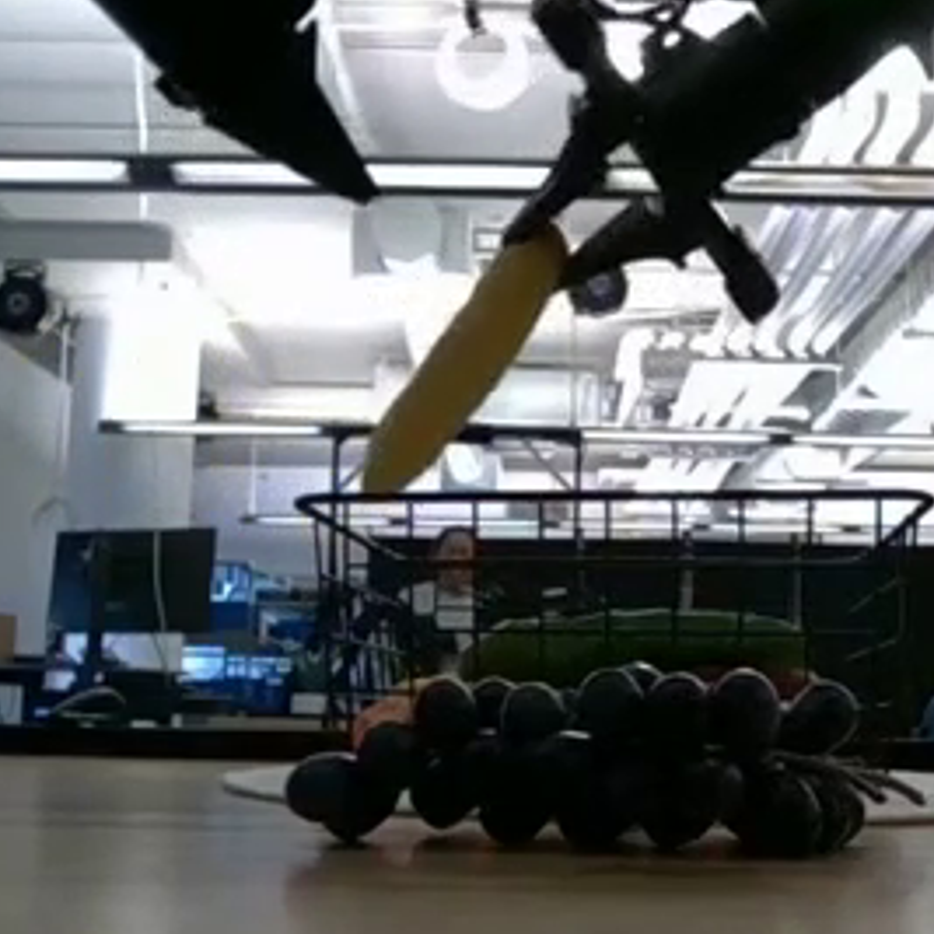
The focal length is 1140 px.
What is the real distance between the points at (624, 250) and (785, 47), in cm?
11.5
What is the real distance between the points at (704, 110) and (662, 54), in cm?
6.7
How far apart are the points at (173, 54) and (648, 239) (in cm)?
23.7
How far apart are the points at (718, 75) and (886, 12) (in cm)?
7.5
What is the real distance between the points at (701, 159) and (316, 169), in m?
0.178
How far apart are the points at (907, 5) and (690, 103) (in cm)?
9.9
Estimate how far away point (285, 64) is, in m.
0.457
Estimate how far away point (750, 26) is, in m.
0.516
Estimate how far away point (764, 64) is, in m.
0.513
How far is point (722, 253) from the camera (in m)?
0.587
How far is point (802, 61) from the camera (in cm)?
51.0
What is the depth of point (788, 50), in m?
0.509
